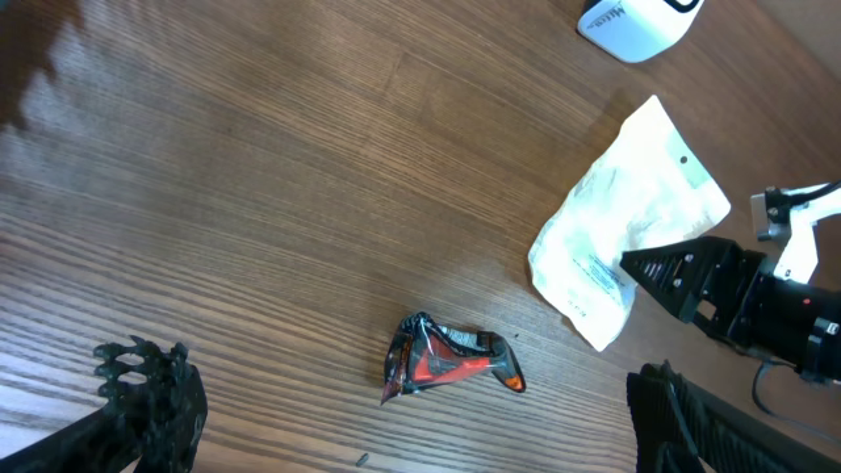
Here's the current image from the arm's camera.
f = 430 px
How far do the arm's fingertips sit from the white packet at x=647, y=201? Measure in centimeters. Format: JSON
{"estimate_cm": 43.5}
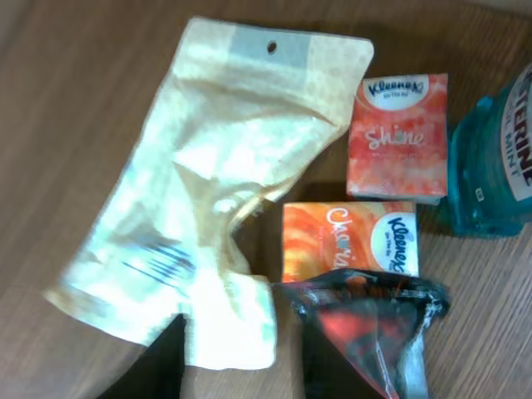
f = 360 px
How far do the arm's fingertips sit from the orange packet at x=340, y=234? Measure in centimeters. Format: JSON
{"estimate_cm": 12.4}
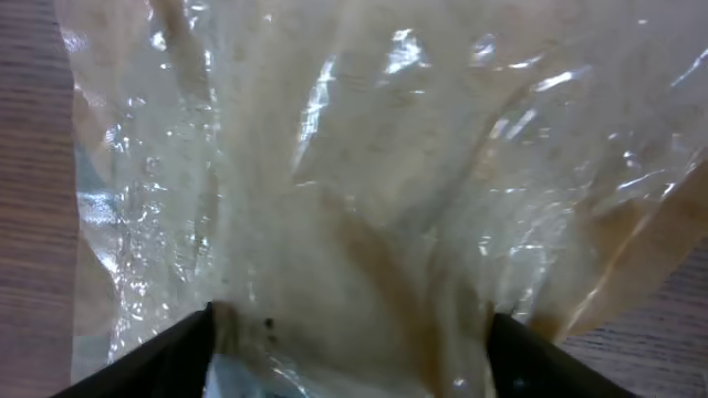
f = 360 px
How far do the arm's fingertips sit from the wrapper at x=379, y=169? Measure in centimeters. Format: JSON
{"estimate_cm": 4.4}
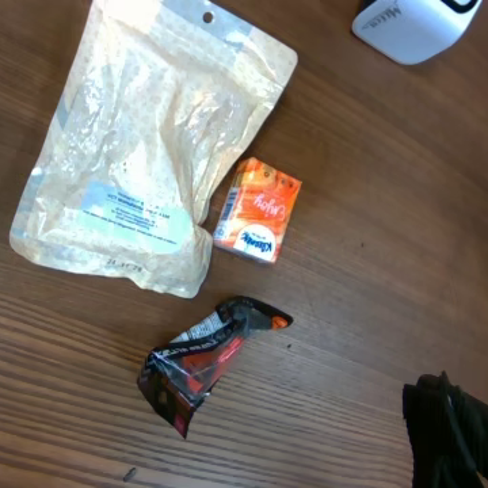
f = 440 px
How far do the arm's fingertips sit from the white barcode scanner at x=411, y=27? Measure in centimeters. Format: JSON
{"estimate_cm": 41.9}
